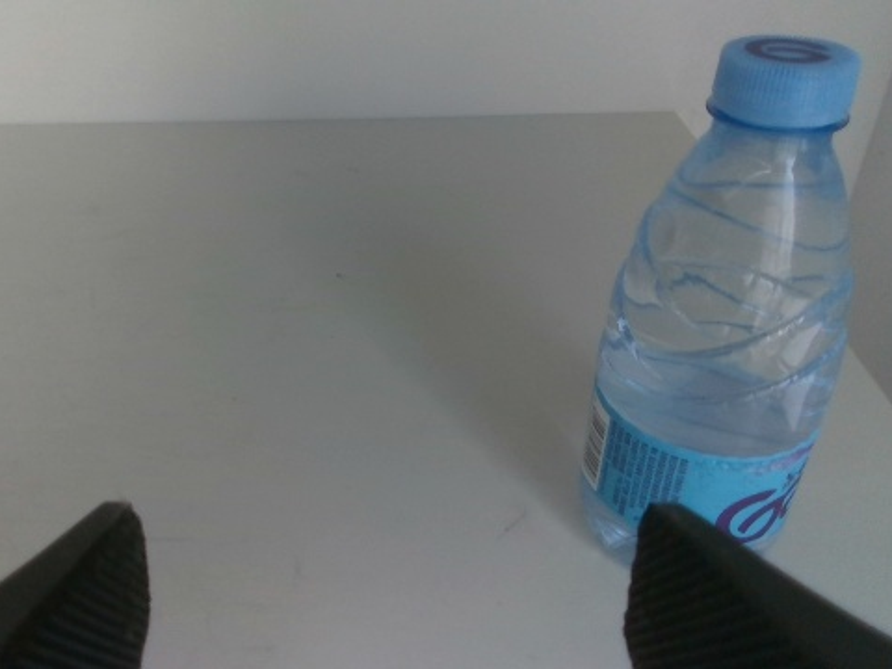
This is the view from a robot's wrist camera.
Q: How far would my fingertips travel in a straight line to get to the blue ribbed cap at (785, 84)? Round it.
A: Estimated at 15 centimeters.
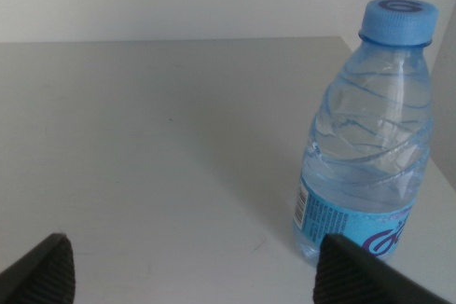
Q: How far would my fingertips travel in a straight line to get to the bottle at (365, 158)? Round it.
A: Estimated at 14 centimeters.
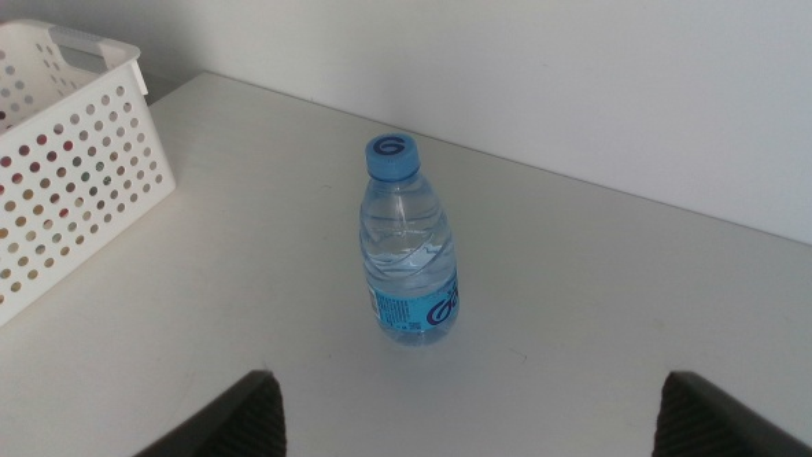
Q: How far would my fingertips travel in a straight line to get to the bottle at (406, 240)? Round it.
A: Estimated at 28 centimeters.
